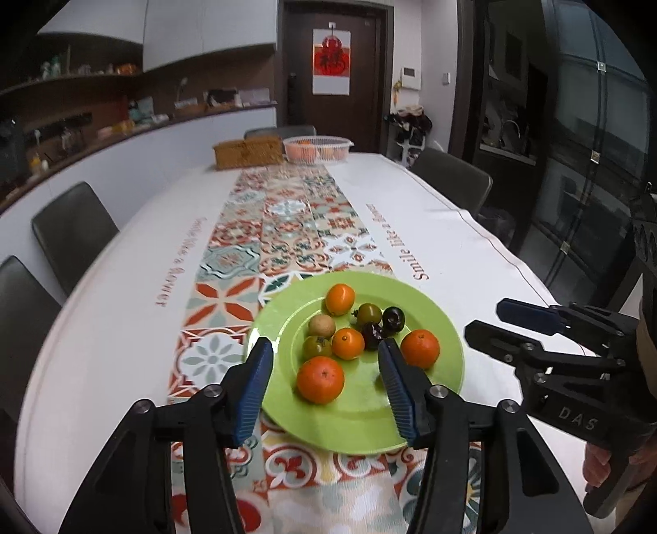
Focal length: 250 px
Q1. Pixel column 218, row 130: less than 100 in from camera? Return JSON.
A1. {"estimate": true}

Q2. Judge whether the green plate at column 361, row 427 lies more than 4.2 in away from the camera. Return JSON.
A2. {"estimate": true}

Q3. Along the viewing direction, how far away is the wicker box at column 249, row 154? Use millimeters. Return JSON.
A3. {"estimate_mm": 811}

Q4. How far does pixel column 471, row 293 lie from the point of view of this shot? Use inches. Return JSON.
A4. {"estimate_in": 12.9}

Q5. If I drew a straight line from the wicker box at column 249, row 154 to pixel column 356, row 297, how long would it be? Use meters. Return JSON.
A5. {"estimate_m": 0.764}

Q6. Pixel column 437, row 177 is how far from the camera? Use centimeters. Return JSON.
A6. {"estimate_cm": 69.4}

